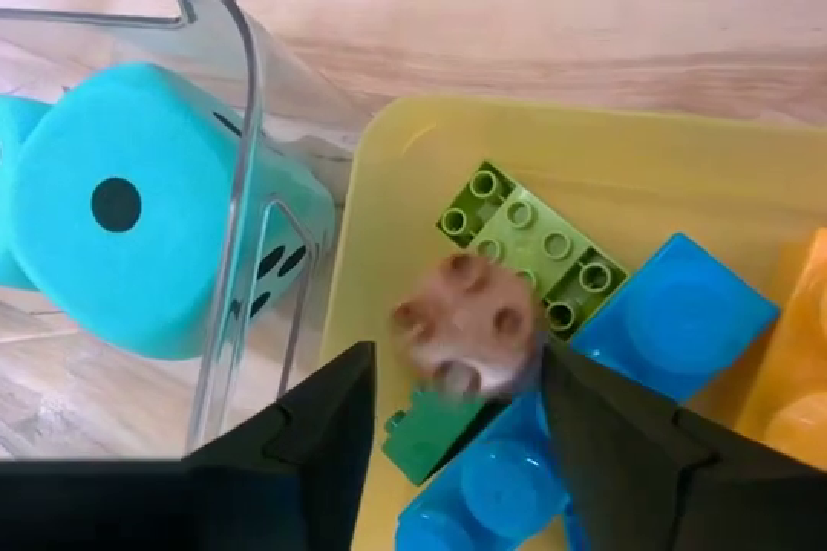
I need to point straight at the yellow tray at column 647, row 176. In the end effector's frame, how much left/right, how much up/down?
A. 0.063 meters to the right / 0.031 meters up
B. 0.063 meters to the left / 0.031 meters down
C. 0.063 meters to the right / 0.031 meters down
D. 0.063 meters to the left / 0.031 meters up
A
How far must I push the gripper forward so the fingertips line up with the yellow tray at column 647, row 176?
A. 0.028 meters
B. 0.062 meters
B
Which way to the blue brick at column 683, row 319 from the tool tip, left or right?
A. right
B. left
A
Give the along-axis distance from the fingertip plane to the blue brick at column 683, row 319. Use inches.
0.3 inches.
